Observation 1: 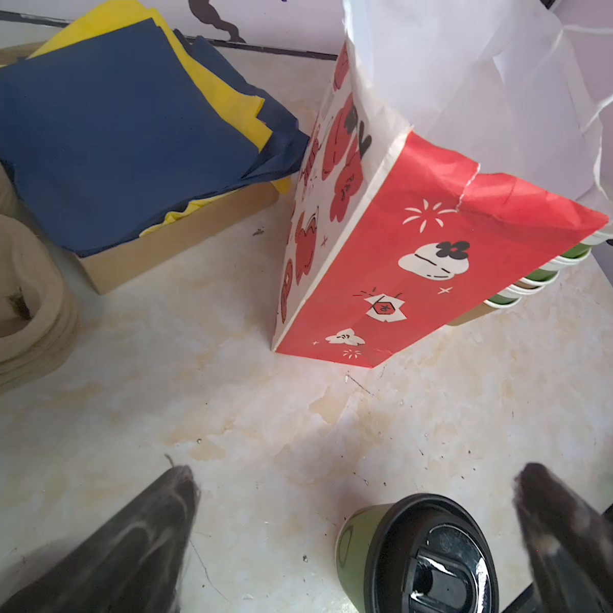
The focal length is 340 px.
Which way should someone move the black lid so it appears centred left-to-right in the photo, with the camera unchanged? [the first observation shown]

Left

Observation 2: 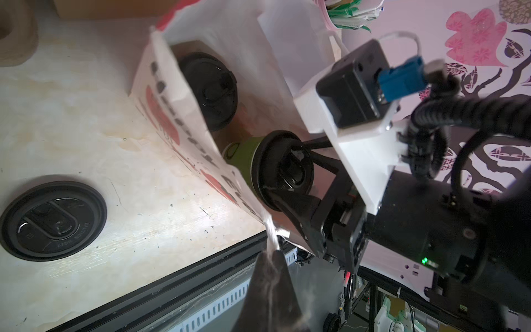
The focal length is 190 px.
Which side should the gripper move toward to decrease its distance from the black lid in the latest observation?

Left

